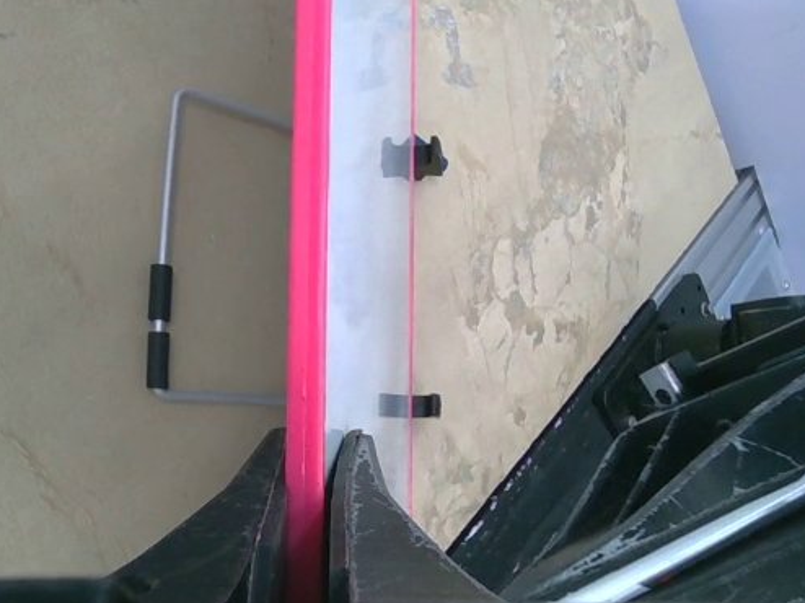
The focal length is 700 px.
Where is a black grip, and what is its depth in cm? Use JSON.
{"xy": [158, 294], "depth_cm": 34.0}
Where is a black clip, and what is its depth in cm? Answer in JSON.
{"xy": [422, 408], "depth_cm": 44.3}
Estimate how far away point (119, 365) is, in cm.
33.0
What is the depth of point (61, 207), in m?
0.320
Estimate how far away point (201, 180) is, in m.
0.365
